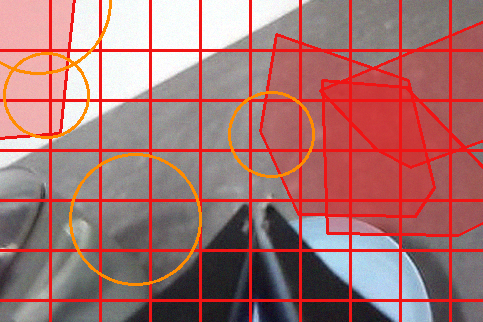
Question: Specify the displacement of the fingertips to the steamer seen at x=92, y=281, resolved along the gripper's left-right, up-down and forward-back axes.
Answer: Move the gripper 10.5 centimetres to the left, 15.9 centimetres down and 18.1 centimetres forward.

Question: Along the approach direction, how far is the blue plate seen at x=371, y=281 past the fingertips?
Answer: Approximately 16.7 centimetres.

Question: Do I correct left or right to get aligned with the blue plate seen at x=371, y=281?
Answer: Right, no doubt.

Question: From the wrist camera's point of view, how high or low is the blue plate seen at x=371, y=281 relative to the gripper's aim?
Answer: Shift 14.9 centimetres down to line up.

